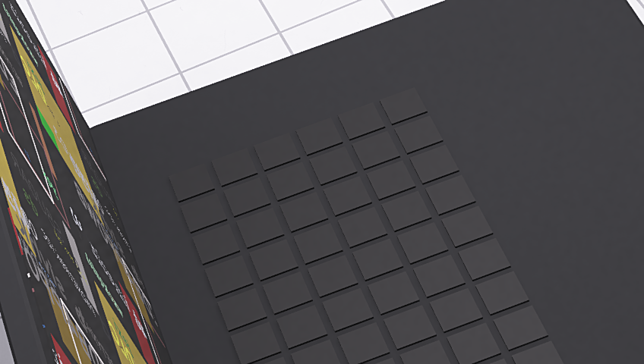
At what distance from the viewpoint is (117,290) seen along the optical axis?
0.716 meters

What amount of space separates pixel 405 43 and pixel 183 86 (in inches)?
4.06

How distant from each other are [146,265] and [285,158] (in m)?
0.075

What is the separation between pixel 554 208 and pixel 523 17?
0.113m

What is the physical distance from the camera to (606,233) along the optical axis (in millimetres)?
793

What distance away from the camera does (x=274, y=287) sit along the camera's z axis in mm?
803

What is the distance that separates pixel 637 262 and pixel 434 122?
116 millimetres

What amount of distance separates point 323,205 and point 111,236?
0.099 meters

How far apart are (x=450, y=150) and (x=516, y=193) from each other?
0.038 meters

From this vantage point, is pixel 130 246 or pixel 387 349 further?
pixel 130 246

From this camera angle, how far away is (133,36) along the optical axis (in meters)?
0.940

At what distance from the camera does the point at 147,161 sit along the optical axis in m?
0.865

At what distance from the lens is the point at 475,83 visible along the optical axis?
86.2 cm

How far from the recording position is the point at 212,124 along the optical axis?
87.3cm

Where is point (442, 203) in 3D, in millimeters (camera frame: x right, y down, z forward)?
(48, 9, 817)

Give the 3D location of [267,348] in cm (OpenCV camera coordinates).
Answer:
(-2.1, 6.4, 78.2)

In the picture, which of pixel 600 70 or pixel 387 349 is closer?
pixel 387 349

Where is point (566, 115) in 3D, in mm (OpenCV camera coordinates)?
(101, -27, 839)

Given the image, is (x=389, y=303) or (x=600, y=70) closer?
(x=389, y=303)

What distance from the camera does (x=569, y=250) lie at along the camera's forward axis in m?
0.790

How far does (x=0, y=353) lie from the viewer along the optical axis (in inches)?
32.38
